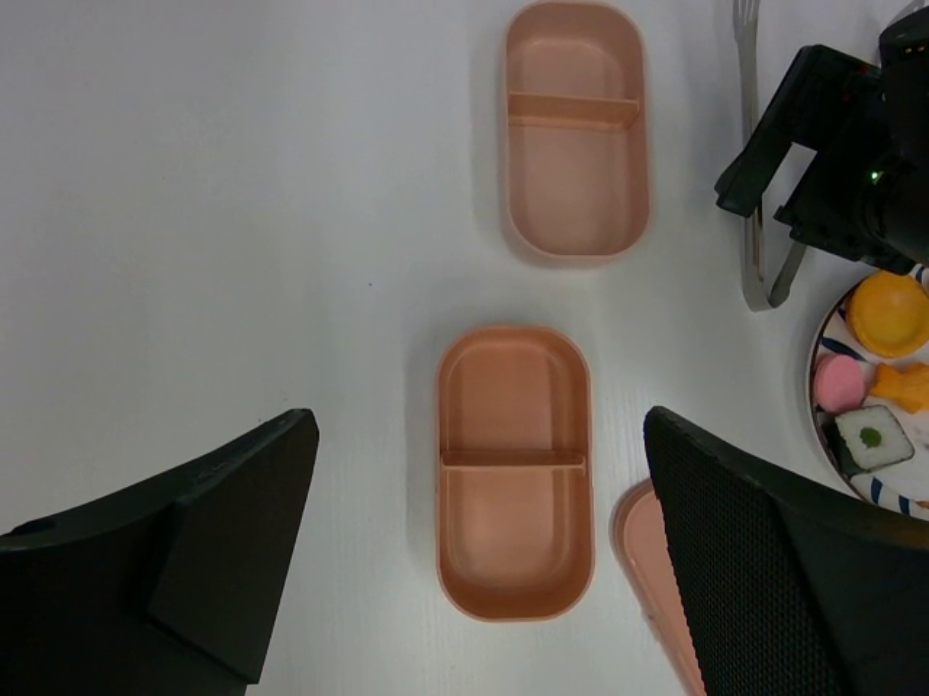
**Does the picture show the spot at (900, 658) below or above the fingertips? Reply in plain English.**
In the picture, the spot at (900, 658) is below the fingertips.

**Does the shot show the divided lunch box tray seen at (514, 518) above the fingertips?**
No.

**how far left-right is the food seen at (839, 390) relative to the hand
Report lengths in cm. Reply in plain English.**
The left-right offset of the food seen at (839, 390) with respect to the end effector is 26.4 centimeters right.

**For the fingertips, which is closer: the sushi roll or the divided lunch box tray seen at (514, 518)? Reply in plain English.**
Of the two candidates, the sushi roll and the divided lunch box tray seen at (514, 518), the one nearest the TCP is the divided lunch box tray.

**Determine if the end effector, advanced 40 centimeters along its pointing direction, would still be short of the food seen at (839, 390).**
no

